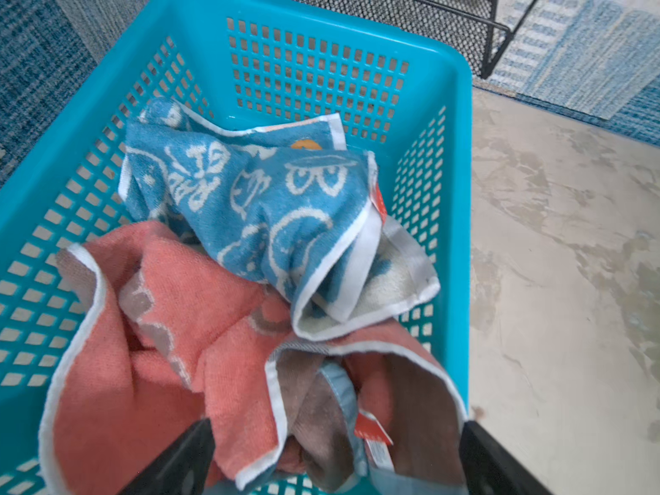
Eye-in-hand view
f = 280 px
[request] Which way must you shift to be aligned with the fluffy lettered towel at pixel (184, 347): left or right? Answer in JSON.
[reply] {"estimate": "left"}
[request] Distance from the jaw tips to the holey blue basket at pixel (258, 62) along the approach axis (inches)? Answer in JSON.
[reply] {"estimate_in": 10.2}
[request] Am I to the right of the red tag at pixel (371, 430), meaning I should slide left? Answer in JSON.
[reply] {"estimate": false}
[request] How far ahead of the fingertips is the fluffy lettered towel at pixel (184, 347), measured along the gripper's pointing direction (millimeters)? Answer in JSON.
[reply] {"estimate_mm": 73}
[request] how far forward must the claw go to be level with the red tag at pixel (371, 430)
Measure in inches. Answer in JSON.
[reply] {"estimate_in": 1.0}
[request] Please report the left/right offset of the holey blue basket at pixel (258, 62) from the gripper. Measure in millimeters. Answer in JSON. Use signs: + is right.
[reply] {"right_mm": -72}
